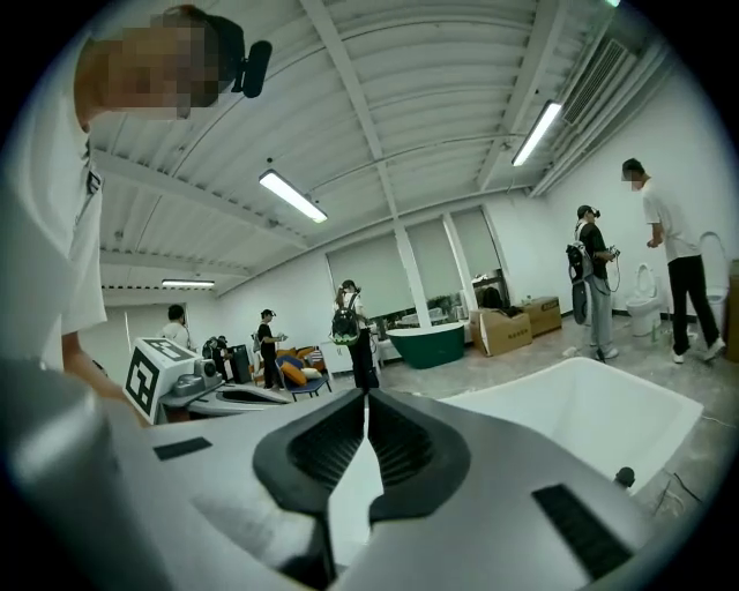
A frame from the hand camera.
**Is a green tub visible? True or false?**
true

